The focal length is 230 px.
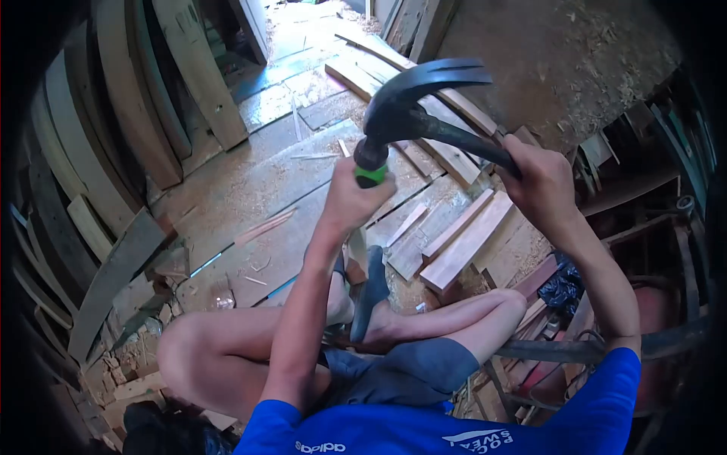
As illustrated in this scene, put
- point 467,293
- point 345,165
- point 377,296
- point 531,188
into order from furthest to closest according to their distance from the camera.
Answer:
point 467,293, point 377,296, point 345,165, point 531,188

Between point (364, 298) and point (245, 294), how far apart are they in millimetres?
339

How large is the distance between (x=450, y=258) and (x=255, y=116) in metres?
0.814

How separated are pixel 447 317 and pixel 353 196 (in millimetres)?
457

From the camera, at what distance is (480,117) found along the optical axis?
30.60 inches

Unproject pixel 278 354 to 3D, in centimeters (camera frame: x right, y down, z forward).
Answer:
(-12.6, 17.9, 27.2)

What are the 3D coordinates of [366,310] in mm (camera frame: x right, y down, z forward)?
(-6, 206, 540)

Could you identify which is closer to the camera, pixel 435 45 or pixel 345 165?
pixel 345 165

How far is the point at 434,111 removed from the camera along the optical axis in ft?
2.600

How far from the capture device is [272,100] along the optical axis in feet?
2.386

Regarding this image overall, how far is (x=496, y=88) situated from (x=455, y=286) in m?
0.799

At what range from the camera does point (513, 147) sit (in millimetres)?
175

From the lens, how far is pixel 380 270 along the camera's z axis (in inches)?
22.51

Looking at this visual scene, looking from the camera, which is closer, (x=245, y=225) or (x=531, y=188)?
(x=531, y=188)

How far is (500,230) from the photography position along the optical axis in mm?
729

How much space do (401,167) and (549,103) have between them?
2.123ft

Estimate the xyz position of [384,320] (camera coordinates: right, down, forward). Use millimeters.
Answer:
(40, 238, 550)

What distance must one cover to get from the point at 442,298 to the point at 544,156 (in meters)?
0.559

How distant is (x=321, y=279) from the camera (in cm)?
27.9

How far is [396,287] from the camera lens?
0.668m

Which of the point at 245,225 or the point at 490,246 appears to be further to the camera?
the point at 490,246

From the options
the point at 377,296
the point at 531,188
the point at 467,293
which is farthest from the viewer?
the point at 467,293

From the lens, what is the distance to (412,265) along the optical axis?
0.674m
